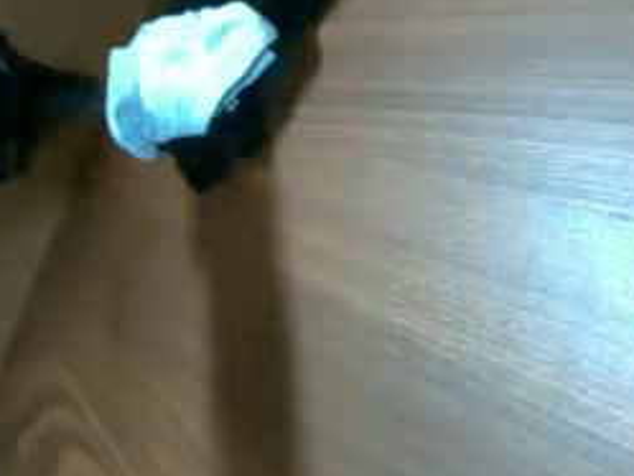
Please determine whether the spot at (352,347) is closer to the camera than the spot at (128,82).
yes

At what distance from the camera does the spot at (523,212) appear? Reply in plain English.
Maybe 45.2 cm.

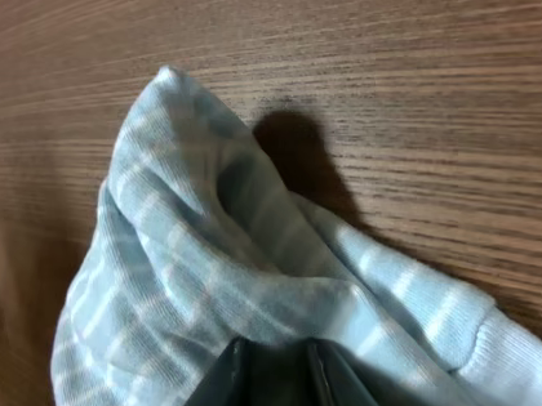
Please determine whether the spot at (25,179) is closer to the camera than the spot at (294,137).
no

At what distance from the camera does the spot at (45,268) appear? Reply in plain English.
Maybe 19.9 cm.

